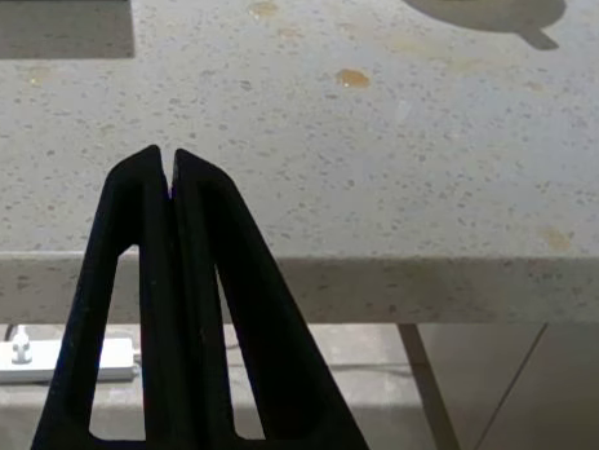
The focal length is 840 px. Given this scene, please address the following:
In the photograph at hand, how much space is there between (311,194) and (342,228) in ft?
0.07

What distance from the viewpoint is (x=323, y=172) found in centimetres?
37.8

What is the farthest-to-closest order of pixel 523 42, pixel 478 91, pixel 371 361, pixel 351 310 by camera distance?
1. pixel 371 361
2. pixel 523 42
3. pixel 478 91
4. pixel 351 310

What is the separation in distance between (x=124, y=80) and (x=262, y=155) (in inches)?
3.28

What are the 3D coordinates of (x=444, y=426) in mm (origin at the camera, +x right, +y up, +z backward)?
(204, -297, -1329)

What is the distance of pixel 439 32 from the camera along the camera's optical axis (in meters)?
0.48

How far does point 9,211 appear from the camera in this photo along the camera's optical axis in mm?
326

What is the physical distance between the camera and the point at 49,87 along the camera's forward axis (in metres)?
0.39

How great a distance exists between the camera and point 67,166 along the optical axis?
0.35 m

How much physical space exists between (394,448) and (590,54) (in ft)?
3.05

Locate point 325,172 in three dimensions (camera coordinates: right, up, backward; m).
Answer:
(0.010, 0.022, -0.378)

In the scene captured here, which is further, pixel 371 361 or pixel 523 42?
pixel 371 361

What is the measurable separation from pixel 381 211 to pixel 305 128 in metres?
0.06

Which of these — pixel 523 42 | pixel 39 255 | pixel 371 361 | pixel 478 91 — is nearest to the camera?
pixel 39 255

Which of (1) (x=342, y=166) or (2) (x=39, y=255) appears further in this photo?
(1) (x=342, y=166)

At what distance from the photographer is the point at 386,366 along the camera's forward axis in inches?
56.63

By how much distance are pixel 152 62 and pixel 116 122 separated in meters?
0.05

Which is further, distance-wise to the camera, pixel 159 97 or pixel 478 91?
pixel 478 91

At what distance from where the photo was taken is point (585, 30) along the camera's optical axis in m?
0.50

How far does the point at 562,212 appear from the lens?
384 mm

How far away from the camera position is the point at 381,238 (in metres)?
0.35

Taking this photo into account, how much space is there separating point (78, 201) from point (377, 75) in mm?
175

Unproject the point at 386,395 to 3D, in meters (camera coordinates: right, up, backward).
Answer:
(0.128, -0.267, -1.393)
